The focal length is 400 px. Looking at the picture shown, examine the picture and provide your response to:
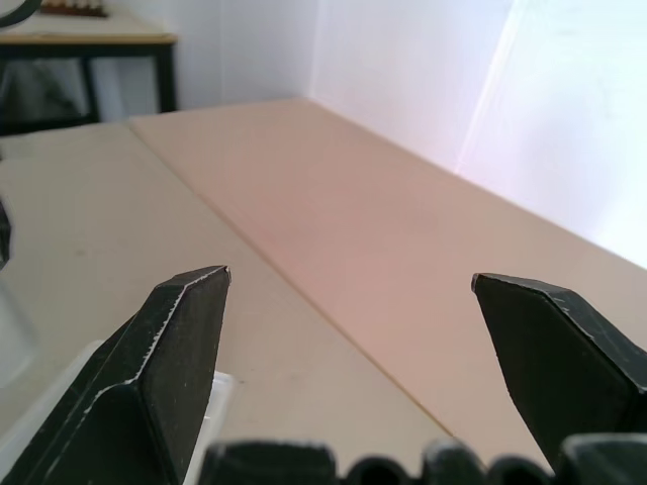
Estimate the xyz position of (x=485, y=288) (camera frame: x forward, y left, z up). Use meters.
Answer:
(0.096, -0.041, -0.011)

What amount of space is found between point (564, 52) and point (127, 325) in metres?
0.65

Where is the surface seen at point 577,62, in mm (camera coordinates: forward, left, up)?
(525, -348, 240)

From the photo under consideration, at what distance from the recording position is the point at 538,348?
0.08 m

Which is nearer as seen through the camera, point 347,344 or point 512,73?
point 347,344

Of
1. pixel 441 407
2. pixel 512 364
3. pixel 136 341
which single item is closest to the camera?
pixel 136 341

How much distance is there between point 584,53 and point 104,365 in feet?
2.14

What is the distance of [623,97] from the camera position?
0.50 meters

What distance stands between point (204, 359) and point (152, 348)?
0.071ft

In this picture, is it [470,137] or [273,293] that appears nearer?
[273,293]

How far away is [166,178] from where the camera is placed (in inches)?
21.43

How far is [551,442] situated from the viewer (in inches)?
2.89

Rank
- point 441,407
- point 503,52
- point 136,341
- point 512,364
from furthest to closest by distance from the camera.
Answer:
point 503,52 → point 441,407 → point 512,364 → point 136,341

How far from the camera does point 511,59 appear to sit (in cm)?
58.3

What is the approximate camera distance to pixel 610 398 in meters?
0.06

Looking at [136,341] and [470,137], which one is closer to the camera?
[136,341]

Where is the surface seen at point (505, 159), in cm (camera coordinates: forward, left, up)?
(62.9, -30.1, 13.2)

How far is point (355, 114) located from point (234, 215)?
448mm

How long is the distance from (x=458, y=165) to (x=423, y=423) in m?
0.51

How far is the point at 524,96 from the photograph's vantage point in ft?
1.92

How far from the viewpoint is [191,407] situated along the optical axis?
0.245ft

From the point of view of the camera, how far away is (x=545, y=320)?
75mm
